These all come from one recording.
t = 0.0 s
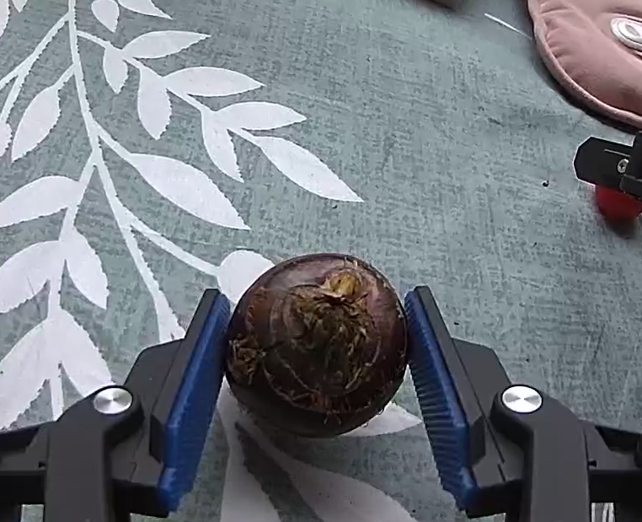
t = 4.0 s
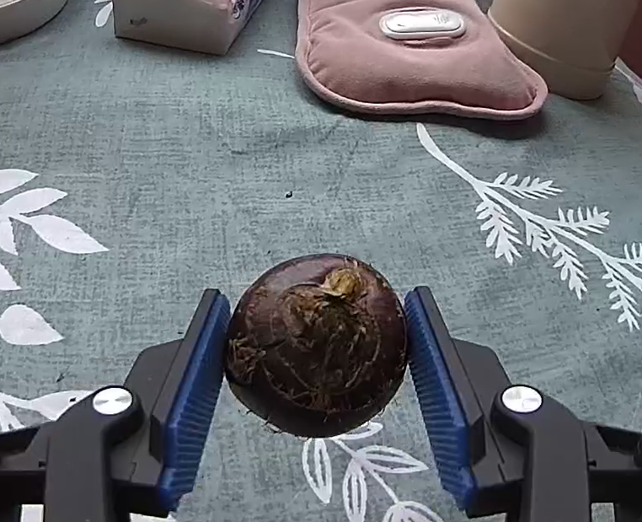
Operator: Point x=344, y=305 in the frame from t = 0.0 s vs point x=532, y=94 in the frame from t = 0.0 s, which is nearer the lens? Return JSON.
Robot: {"estimate": "point x=344, y=305 in the frame from t = 0.0 s"}
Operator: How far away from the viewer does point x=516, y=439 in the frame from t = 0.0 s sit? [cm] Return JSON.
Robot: {"estimate_cm": 7.7}
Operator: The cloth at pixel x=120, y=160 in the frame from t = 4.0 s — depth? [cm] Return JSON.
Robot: {"estimate_cm": 24.9}
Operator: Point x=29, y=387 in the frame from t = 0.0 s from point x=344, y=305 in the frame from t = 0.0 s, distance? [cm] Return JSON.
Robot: {"estimate_cm": 8.4}
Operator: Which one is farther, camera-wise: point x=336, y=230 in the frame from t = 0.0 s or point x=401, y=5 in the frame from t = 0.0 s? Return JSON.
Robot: {"estimate": "point x=401, y=5 in the frame from t = 0.0 s"}
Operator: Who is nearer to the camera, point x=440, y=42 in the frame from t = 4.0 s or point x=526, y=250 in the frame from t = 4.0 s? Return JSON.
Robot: {"estimate": "point x=526, y=250 in the frame from t = 4.0 s"}
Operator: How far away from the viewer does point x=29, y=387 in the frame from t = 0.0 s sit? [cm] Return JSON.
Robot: {"estimate_cm": 11.7}
